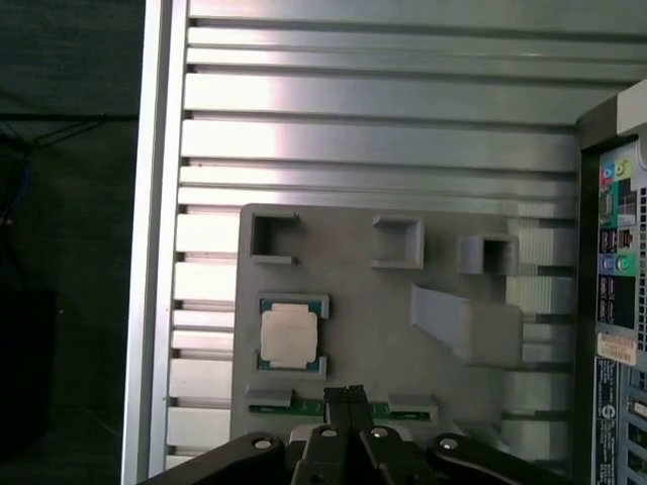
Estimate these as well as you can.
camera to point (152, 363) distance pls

33.2 centimeters.

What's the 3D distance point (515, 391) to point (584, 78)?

26.9 centimeters.

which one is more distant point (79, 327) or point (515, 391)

Point (79, 327).

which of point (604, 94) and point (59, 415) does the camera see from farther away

Point (59, 415).

